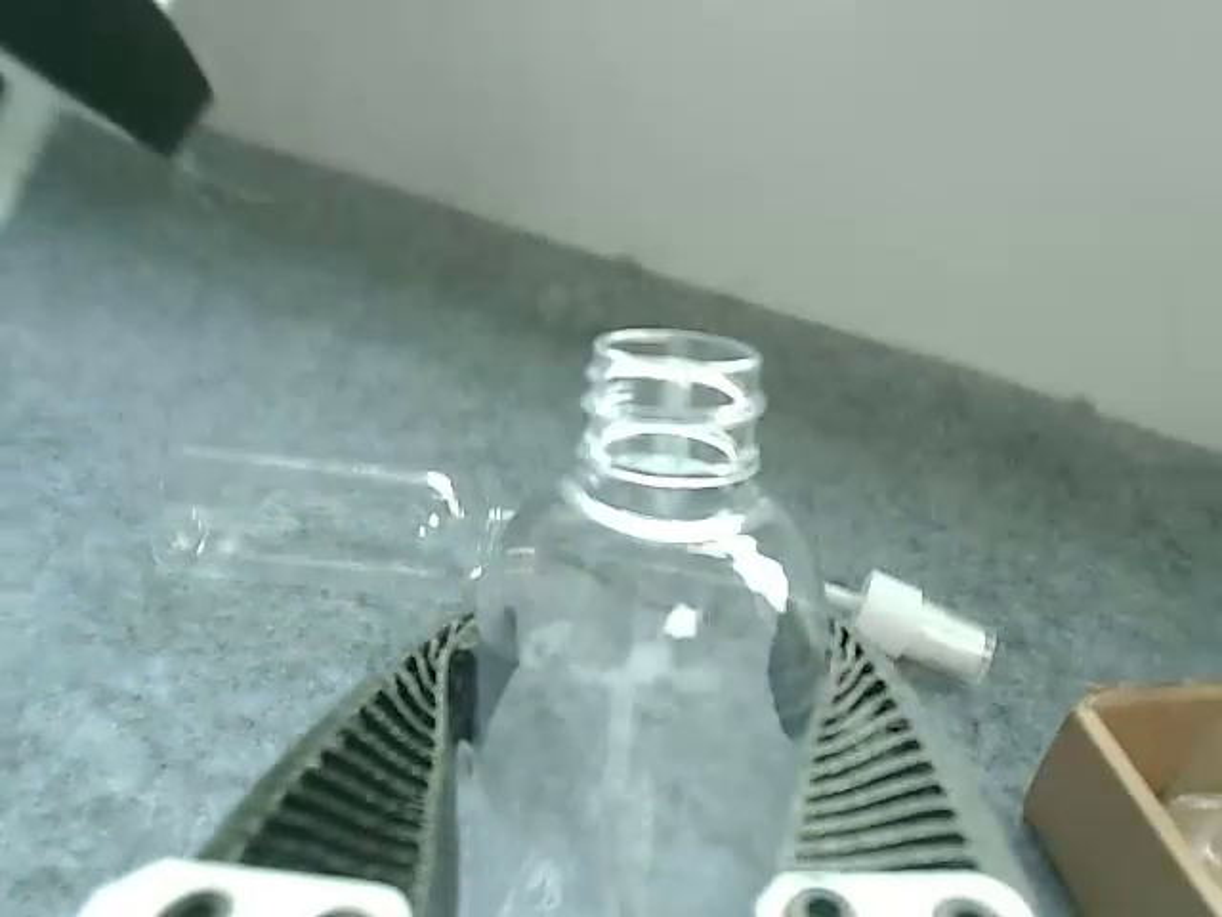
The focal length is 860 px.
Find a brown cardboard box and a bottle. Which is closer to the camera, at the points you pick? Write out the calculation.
Brown cardboard box: pixel (1104, 854), depth ~ 20.1 cm
Bottle: pixel (652, 658), depth ~ 9.1 cm
Comparison: 9.1 < 20.1
Closer: bottle
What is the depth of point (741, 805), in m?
0.095
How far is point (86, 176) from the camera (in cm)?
53.0
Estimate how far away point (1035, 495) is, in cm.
35.4
